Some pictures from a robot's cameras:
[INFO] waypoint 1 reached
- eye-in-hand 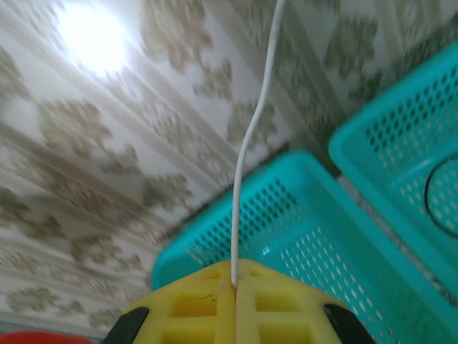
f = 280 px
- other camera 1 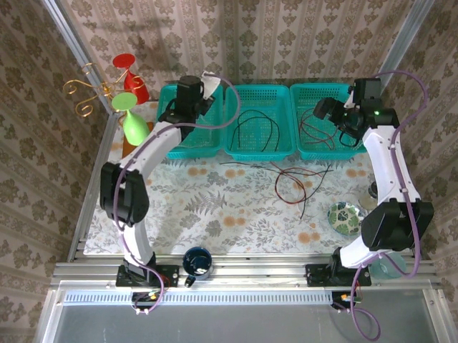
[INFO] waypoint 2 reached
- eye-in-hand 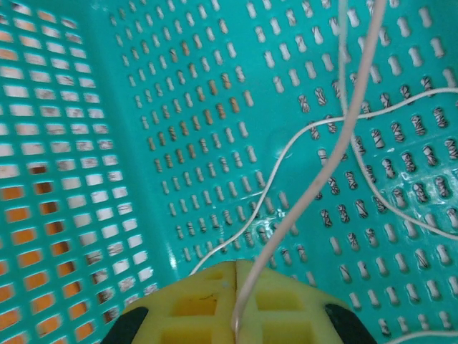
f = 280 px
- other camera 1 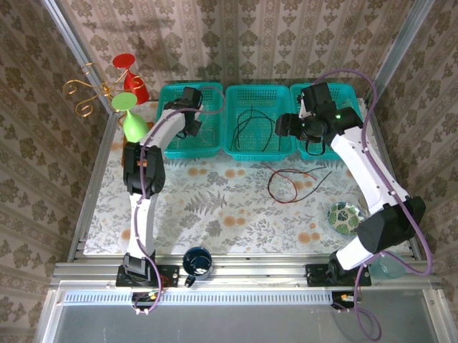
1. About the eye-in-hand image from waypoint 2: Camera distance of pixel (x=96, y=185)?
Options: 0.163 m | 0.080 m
0.163 m
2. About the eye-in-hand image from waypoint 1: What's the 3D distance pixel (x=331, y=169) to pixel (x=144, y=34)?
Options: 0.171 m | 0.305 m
0.305 m
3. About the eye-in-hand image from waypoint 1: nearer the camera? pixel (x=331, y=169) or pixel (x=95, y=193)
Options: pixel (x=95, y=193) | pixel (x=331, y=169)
pixel (x=95, y=193)
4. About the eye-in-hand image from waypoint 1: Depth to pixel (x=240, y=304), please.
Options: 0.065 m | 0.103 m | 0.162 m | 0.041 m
0.065 m
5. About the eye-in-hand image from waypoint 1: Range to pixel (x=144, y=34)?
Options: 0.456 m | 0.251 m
0.251 m
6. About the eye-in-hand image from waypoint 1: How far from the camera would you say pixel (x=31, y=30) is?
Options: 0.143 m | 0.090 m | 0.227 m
0.227 m
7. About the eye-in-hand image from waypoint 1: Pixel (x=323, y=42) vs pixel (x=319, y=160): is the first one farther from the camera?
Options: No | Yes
No
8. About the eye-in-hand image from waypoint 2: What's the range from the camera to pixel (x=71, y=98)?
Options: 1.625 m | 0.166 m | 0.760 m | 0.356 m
0.166 m
